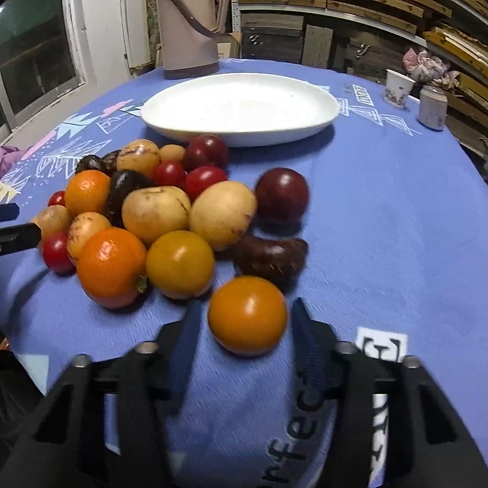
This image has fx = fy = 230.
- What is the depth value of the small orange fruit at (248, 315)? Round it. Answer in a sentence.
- The small orange fruit at (248, 315) appears at a camera distance of 9 centimeters.
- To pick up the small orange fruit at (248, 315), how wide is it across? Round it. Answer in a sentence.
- To grasp the small orange fruit at (248, 315), the gripper must open about 4 centimeters.
